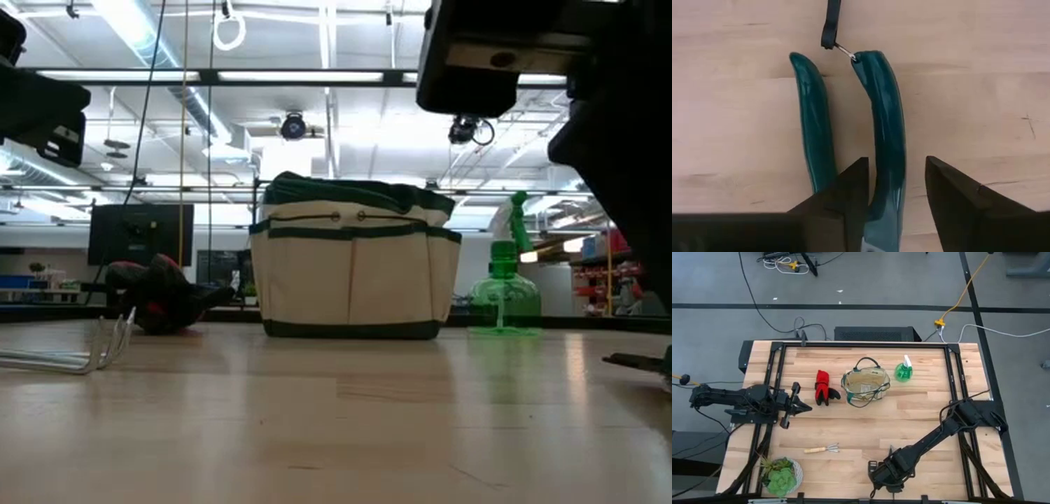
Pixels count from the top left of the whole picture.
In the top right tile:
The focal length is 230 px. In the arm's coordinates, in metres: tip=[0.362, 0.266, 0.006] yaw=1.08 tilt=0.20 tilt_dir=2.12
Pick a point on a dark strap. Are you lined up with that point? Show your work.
Dark strap: pixel (830, 20)
Going straight down, the gripper lands at: (899, 165)
Error right in the picture ≈ -0.031 m
Error up in the picture ≈ 0.066 m
Picture right, in the arm's axes = (cos(yaw), sin(yaw)) = (cos(1.08), sin(1.08)) = (0.471, 0.882)
Picture up, in the arm's axes = (-sin(yaw), cos(yaw)) = (-0.882, 0.471)
Move = error right × picture right + error up × picture up = -0.031 × (0.471, 0.882) + 0.066 × (-0.882, 0.471) = (-0.073, 0.004) m
Target = tip + move = (0.362, 0.266) + (-0.073, 0.004) = (0.289, 0.270) m
Length of the move = √((-0.073)² + 0.004²) = 0.073 m
Lined up (within 0.02 m)? 0.073 ≥ 0.02, so no
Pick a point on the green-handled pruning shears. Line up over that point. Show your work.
Green-handled pruning shears: pixel (886, 105)
Going straight down, the gripper lands at: (899, 165)
Error right in the picture ≈ -0.008 m
Error up in the picture ≈ 0.030 m
Picture right, in the arm's axes = (cos(yaw), sin(yaw)) = (cos(1.08), sin(1.08)) = (0.471, 0.882)
Picture up, in the arm's axes = (-sin(yaw), cos(yaw)) = (-0.882, 0.471)
Move = error right × picture right + error up × picture up = -0.008 × (0.471, 0.882) + 0.030 × (-0.882, 0.471) = (-0.030, 0.007) m
Target = tip + move = (0.362, 0.266) + (-0.030, 0.007) = (0.332, 0.273) m
Length of the move = √((-0.030)² + 0.007²) = 0.031 m
Lined up already (within 0.02 m)? 0.031 ≥ 0.02, so no
